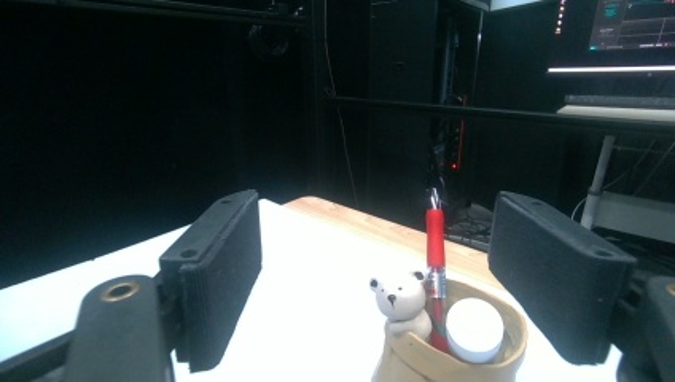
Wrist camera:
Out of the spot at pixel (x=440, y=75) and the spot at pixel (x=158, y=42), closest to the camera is the spot at pixel (x=158, y=42).
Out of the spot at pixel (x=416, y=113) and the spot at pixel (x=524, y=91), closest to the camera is the spot at pixel (x=416, y=113).
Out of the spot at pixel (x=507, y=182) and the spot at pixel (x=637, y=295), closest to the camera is the spot at pixel (x=637, y=295).
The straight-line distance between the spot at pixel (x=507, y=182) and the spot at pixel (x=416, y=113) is eighty-eight centimetres.
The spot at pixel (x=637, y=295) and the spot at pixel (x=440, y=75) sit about two hundred three centimetres from each other.
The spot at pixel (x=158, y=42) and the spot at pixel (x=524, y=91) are one hundred fifty-nine centimetres apart.
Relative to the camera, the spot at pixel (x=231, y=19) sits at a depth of one hundred eleven centimetres.
